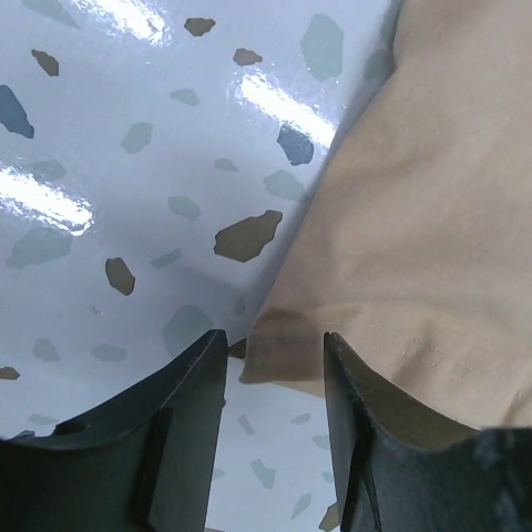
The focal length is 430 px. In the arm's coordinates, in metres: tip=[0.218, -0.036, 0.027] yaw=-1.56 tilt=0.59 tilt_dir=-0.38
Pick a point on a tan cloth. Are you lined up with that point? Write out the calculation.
Tan cloth: pixel (469, 244)
Going straight down, the gripper lands at: (263, 320)
Error right in the image ≈ 0.088 m
Error up in the image ≈ 0.024 m
Image right, in the arm's axes = (cos(yaw), sin(yaw)) = (cos(-1.56), sin(-1.56)) = (0.011, -1.000)
Image up, in the arm's axes = (-sin(yaw), cos(yaw)) = (1.000, 0.011)
Move = error right × image right + error up × image up = 0.088 × (0.011, -1.000) + 0.024 × (1.000, 0.011) = (0.025, -0.088) m
Target = tip + move = (0.218, -0.036) + (0.025, -0.088) = (0.243, -0.124) m
Length of the move = √(0.025² + (-0.088)²) = 0.091 m
Lined up (within 0.02 m)? 0.091 ≥ 0.02, so no
